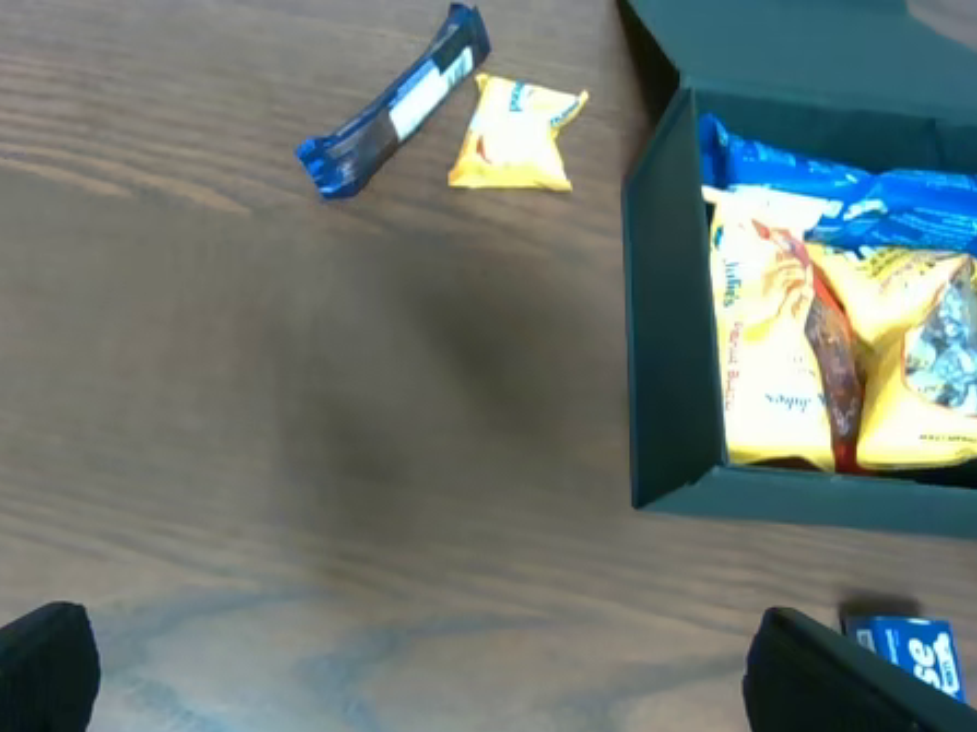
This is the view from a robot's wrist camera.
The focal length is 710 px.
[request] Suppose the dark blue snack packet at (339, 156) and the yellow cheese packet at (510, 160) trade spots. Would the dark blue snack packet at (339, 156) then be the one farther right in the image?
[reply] yes
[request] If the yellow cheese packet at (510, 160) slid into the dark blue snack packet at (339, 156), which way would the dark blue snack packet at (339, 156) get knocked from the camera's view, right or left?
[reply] left
